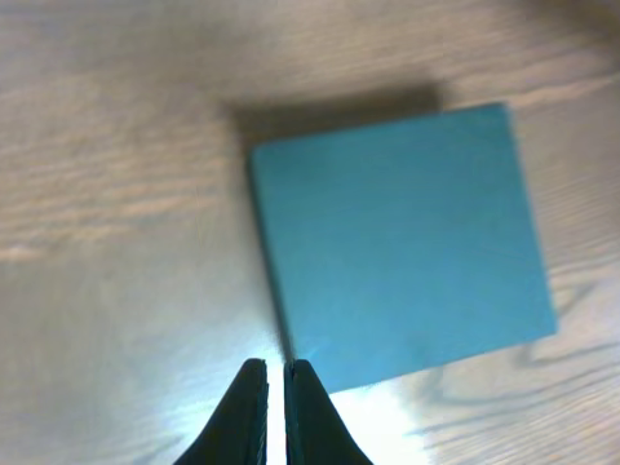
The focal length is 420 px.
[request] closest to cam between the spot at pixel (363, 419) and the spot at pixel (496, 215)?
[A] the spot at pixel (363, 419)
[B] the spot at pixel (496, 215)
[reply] B
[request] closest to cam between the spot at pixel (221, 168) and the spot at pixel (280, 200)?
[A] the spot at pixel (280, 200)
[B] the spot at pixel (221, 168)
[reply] A
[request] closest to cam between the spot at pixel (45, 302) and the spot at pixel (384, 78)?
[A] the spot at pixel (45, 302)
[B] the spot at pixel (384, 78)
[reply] A
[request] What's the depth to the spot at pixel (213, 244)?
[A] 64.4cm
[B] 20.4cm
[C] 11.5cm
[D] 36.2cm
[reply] D
